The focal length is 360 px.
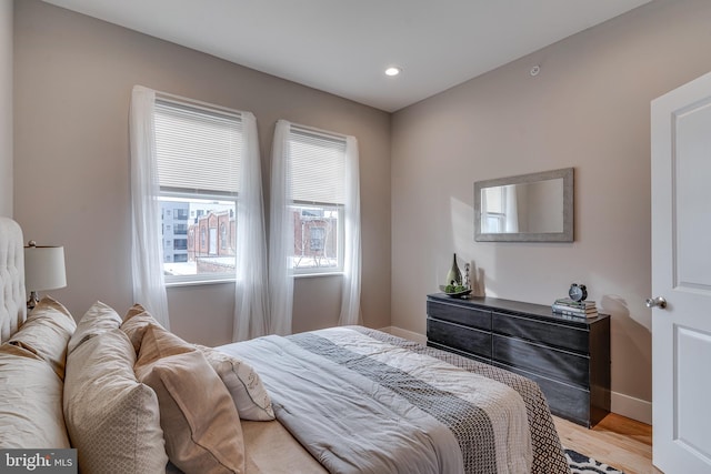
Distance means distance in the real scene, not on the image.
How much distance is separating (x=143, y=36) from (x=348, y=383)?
10.1 ft

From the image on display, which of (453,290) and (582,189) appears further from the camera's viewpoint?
(453,290)

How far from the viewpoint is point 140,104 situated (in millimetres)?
2807

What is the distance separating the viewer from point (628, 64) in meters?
2.58

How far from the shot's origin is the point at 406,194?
173 inches

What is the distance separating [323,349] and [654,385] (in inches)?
73.9

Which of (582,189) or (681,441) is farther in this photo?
(582,189)

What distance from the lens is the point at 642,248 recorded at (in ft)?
8.21

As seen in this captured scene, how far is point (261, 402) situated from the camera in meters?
1.36

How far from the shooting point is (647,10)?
2.48 m

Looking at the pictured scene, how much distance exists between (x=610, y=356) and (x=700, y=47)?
212cm

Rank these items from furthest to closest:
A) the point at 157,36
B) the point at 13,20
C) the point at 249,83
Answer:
the point at 249,83
the point at 157,36
the point at 13,20

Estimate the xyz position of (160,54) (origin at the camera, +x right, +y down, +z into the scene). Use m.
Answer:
(-1.60, -1.50, 2.98)

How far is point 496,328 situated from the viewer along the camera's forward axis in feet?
9.65

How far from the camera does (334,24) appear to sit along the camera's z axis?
2750mm

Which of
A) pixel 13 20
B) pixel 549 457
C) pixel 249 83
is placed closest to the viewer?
pixel 549 457

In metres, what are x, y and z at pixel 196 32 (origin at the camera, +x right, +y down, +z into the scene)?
(-1.26, -1.62, 2.87)

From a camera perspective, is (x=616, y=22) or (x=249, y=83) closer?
(x=616, y=22)

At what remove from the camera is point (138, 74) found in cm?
288

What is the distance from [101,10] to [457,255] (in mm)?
3614

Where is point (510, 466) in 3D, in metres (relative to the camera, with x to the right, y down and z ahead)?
(0.60, 0.88, 1.40)

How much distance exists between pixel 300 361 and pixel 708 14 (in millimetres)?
3215

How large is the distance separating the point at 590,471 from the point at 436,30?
10.1ft
